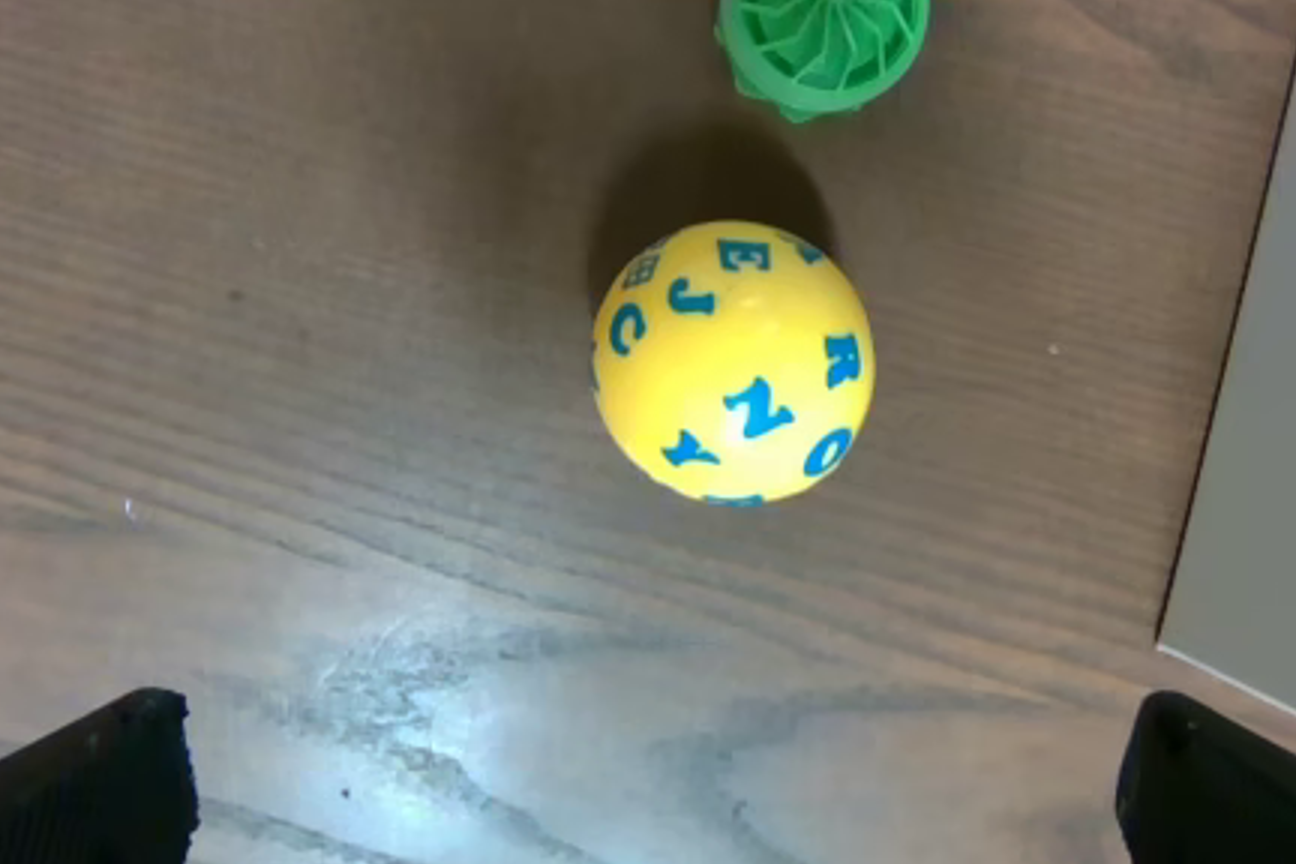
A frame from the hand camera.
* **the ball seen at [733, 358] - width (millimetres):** 62
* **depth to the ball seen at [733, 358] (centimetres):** 20
